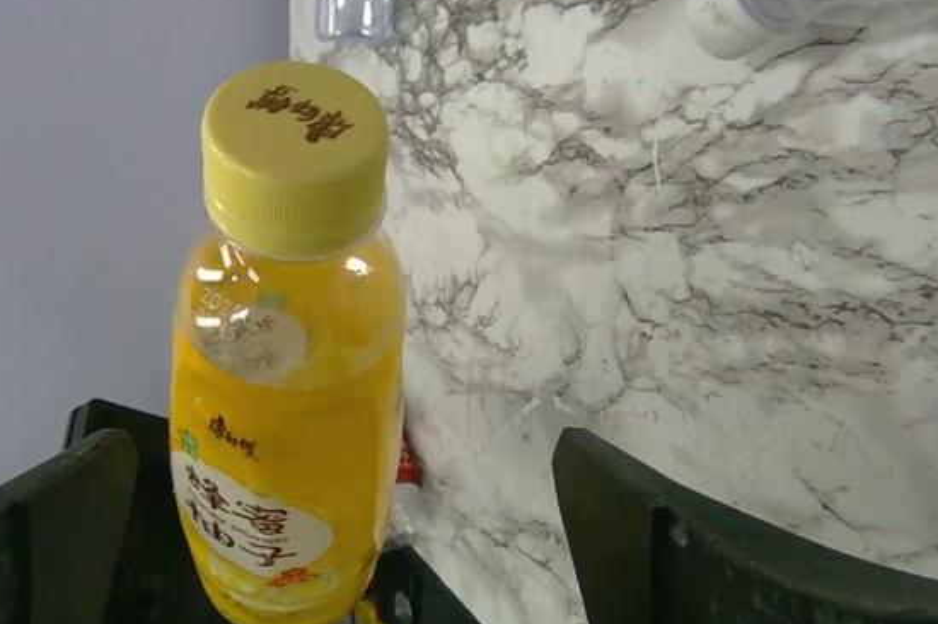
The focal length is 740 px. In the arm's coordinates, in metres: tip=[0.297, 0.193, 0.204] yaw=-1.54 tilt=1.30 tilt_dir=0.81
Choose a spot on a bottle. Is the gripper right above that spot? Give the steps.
Bottle: at (292, 379)
Where the gripper would land: (936, 378)
Error right in the picture: about -0.009 m
Error up in the picture: about 0.011 m
Picture right, in the arm's axes = (cos(yaw), sin(yaw)) = (cos(-1.54), sin(-1.54)) = (0.031, -1.000)
Picture up, in the arm's axes = (-sin(yaw), cos(yaw)) = (1.000, 0.031)
Move = error right * picture right + error up * picture up = -0.009 * (0.031, -1.000) + 0.011 * (1.000, 0.031) = (0.011, 0.009) m
Target = tip + move = (0.297, 0.193) + (0.011, 0.009) = (0.308, 0.202) m
Length of the move = sqrt(0.011^2 + 0.009^2) = 0.014 m
Lined up (within 0.02 m)? 0.014 < 0.02, so yes
